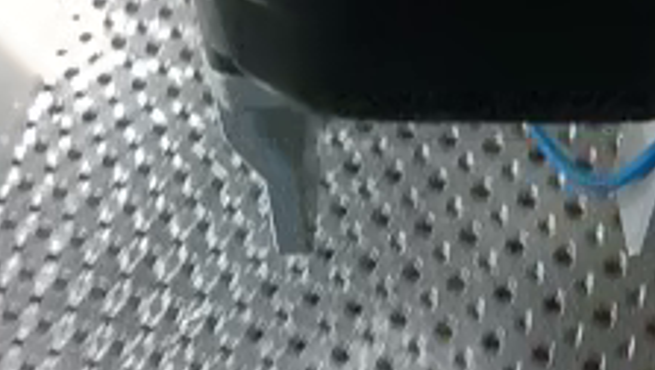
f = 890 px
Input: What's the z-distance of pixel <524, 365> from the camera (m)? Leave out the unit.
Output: 0.344
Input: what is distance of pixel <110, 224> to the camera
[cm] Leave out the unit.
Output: 42.8
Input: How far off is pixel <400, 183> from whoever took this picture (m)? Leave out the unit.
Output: 0.387
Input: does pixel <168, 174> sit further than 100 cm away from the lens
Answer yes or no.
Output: no
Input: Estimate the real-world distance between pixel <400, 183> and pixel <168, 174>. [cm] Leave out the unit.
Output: 11.3
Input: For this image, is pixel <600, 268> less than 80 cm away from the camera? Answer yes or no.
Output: yes
